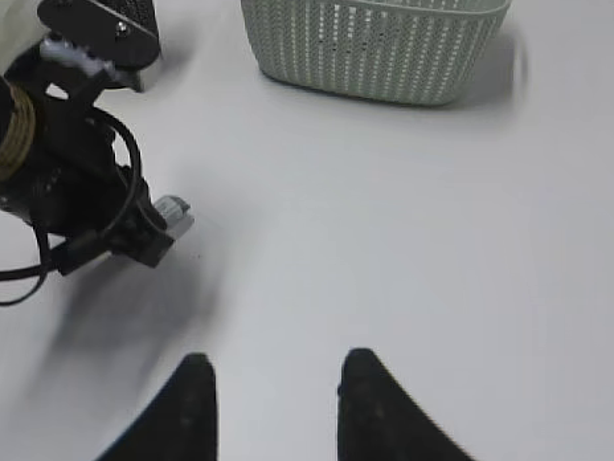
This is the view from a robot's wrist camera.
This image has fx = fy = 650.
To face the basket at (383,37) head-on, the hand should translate 3.1 inches to the right and 1.3 inches up.
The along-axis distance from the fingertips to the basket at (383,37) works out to 14.7 inches.
